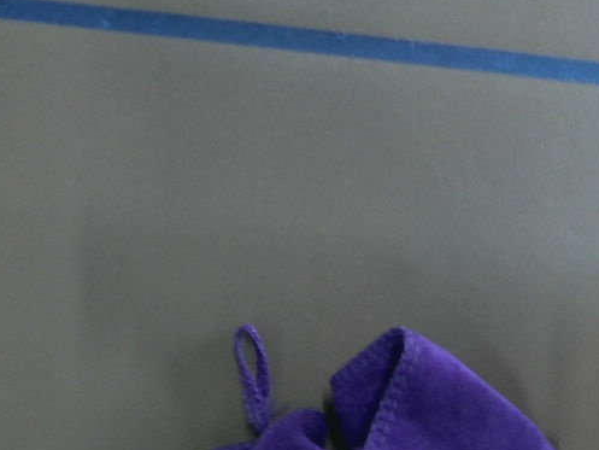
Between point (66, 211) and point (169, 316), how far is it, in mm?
56 mm

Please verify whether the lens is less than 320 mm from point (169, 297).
yes

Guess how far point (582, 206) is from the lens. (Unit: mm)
226 mm

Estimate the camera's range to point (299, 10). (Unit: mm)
221 mm

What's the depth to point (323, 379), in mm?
218 mm

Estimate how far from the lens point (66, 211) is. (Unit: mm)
213 mm

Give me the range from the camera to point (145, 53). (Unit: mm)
218 mm

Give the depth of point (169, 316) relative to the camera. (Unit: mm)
214 mm

